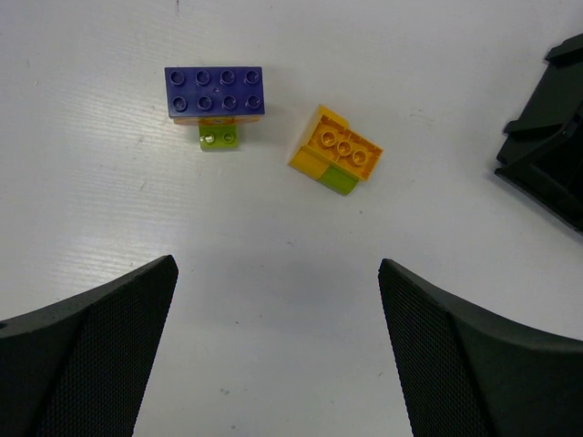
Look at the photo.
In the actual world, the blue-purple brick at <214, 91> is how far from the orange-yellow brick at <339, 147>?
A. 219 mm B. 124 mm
B
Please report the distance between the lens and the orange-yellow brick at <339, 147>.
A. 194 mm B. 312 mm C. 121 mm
B
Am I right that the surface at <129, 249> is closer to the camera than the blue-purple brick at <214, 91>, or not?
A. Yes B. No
B
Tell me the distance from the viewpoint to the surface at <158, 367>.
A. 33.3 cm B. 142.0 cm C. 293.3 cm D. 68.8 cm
A
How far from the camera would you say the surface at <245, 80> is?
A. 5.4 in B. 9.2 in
B
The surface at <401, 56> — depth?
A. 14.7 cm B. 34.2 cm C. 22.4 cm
B
